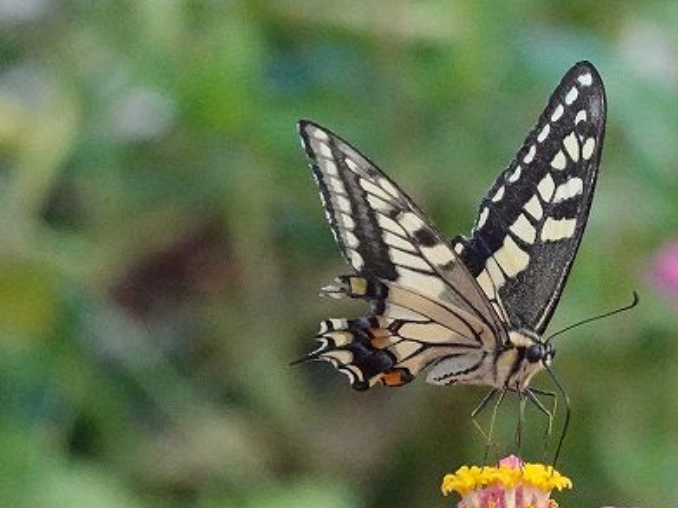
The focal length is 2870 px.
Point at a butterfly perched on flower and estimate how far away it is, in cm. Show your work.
Position in the image: (470, 273)
Edge pixels: (335, 366), (602, 130)
Span in the image = sqrt((602 - 335)^2 + (366 - 130)^2) = 356 px
True span: about 5.5 cm
Distance from the camera = focal length * true span / span in the image = 2870 * 5.5 / 356 = 44.3 cm
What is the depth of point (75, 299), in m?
0.632
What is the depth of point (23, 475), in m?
0.589
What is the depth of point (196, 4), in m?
0.616
